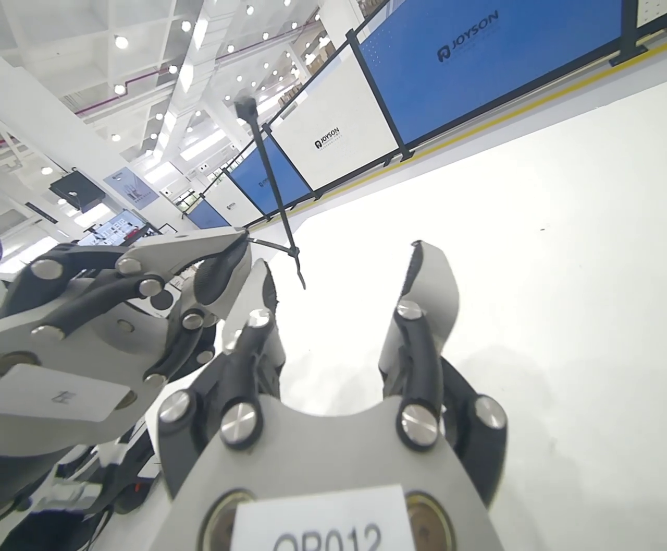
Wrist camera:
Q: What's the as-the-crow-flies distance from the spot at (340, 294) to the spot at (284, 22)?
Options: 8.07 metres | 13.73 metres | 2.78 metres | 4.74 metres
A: 8.07 metres
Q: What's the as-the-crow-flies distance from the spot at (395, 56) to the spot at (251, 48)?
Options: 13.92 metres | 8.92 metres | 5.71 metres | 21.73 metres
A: 5.71 metres
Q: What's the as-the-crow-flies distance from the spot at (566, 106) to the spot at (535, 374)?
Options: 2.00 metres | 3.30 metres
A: 2.00 metres
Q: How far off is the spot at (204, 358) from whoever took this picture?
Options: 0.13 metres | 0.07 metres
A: 0.13 metres
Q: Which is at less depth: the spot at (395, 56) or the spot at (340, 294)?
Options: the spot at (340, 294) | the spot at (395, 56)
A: the spot at (340, 294)
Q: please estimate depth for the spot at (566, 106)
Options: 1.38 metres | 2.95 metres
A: 1.38 metres
